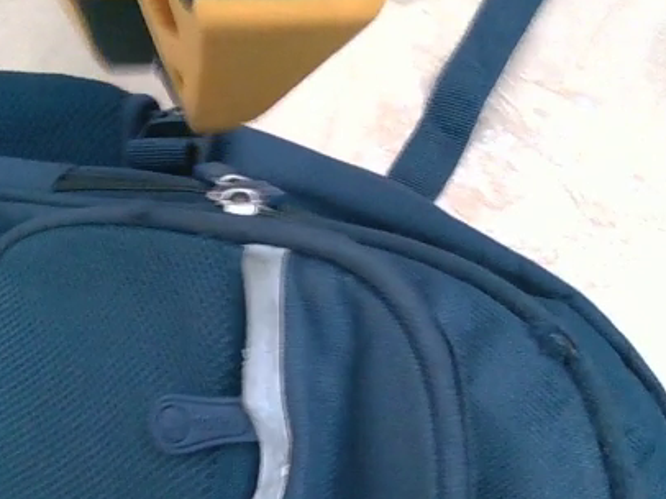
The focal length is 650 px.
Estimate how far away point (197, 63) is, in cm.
9.2
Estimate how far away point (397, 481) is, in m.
0.117
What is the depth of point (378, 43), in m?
0.291
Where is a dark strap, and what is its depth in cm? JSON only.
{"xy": [471, 66], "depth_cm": 27.3}
